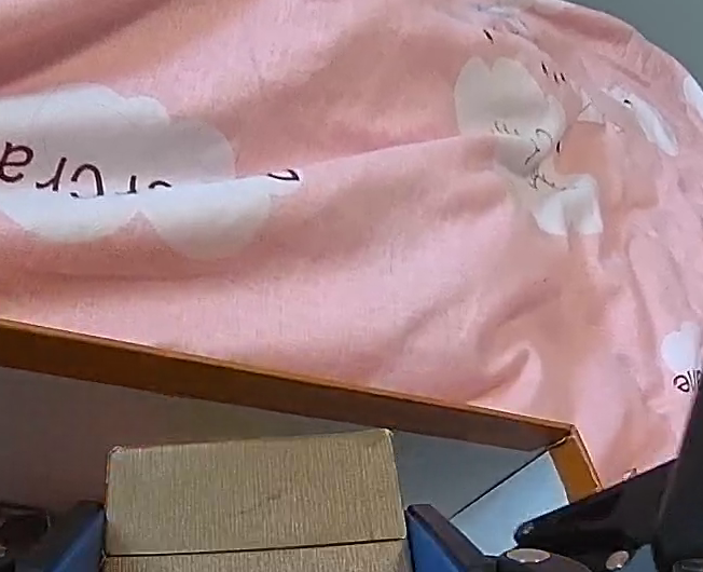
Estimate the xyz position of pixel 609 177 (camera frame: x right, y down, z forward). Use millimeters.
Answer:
(264, -111, 790)

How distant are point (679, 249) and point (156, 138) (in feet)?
1.983

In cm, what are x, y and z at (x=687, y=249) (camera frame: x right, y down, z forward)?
(34.9, -4.0, 78.7)

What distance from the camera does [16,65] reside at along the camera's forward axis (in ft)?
1.044

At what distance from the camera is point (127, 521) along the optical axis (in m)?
0.134

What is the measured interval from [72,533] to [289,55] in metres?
0.322

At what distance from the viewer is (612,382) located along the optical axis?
1.629 feet

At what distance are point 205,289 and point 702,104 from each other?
46.85 inches

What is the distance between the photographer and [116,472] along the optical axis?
0.462 feet

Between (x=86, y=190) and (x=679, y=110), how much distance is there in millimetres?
1104

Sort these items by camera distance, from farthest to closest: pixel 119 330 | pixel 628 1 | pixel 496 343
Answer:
1. pixel 628 1
2. pixel 496 343
3. pixel 119 330

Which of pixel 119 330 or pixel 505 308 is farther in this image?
pixel 505 308

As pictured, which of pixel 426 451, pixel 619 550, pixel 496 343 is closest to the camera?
pixel 619 550

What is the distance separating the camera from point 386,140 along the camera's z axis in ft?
1.463

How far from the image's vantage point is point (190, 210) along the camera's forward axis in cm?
32.8

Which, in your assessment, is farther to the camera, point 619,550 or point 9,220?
point 9,220

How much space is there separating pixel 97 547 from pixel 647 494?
0.521 feet

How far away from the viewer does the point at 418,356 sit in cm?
37.5

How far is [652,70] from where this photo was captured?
1212mm

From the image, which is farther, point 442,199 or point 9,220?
point 442,199

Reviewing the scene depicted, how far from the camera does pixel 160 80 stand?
0.361 metres

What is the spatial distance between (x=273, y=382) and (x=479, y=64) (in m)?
0.399

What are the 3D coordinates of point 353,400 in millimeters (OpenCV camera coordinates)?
(1, 31, 221)
